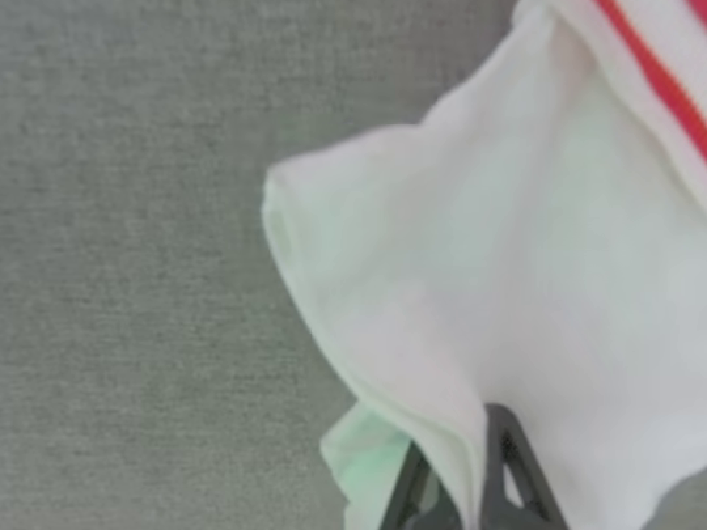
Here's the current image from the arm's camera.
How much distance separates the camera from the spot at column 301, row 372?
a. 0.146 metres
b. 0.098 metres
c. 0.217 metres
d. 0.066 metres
a
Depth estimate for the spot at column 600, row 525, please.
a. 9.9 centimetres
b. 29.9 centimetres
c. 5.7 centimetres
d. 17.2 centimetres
a
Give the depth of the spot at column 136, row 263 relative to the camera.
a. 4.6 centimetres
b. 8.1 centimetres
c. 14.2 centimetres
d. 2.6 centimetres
c
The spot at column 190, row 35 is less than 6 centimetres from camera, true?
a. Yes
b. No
b
